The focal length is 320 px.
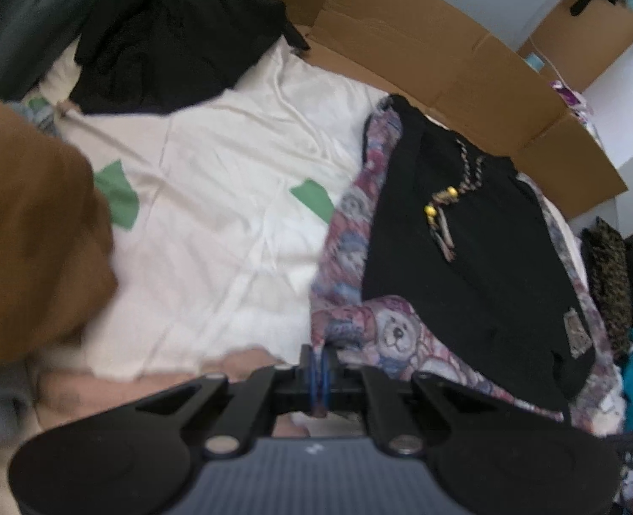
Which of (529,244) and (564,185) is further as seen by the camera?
(564,185)

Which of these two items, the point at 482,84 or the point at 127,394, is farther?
the point at 482,84

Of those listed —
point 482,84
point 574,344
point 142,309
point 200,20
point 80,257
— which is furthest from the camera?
point 482,84

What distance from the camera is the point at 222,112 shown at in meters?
0.31

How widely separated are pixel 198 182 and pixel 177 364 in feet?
0.53

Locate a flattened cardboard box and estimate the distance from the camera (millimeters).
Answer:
[445,51], 460 millimeters

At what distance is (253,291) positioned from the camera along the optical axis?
0.26 m

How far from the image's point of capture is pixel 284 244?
283 mm

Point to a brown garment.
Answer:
(34, 234)

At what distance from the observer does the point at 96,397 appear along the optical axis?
171 millimetres

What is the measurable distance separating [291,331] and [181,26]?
1.186 ft

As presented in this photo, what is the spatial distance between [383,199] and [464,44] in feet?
1.28

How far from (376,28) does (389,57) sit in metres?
0.07

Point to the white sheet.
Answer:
[233, 191]

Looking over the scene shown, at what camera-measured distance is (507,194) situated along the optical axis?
43.9 centimetres

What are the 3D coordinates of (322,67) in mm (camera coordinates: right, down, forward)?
(11, -341, 491)

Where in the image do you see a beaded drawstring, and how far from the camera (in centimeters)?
(451, 192), 37.7 centimeters

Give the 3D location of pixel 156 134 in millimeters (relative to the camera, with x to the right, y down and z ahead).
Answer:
(-158, -125, 270)

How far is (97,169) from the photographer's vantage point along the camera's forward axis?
0.757ft

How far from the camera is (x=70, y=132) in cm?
23.6

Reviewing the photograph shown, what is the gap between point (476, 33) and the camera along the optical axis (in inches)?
15.85
